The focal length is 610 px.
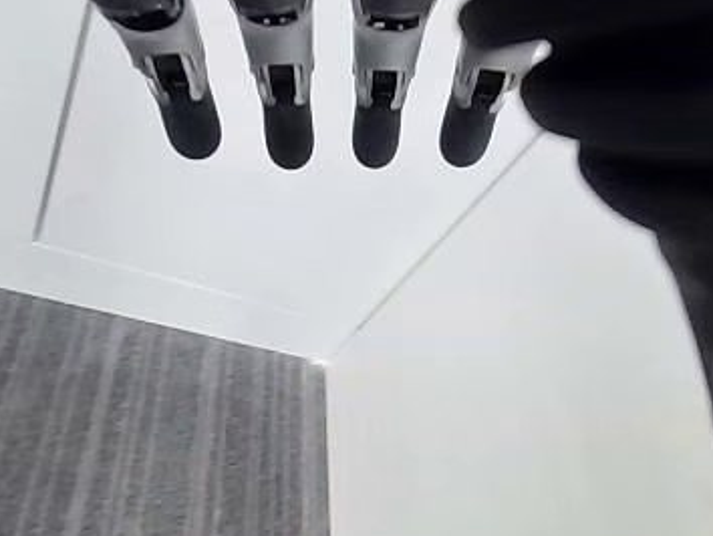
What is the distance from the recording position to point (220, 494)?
0.70 metres

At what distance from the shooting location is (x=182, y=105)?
13.7 centimetres

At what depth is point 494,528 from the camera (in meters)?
0.49

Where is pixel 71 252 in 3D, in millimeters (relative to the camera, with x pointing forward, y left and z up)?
(669, 304, 18)

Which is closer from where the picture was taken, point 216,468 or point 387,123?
point 387,123

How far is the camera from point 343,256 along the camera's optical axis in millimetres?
677

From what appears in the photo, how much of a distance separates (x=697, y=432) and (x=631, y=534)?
3.07 inches

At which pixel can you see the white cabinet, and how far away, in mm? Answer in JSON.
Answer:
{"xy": [232, 210], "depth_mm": 614}

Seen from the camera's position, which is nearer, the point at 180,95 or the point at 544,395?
the point at 180,95

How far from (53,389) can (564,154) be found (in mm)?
578

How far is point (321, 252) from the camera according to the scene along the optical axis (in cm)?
67.0

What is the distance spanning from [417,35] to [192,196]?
49.3 cm

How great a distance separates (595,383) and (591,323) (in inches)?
1.74

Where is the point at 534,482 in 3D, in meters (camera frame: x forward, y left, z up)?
(0.461, -0.133, -0.158)

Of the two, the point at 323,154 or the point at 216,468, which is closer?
the point at 323,154

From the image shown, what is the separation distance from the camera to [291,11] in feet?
0.38

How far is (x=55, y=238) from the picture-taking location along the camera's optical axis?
64.9 centimetres

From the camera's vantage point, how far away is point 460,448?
0.56 metres
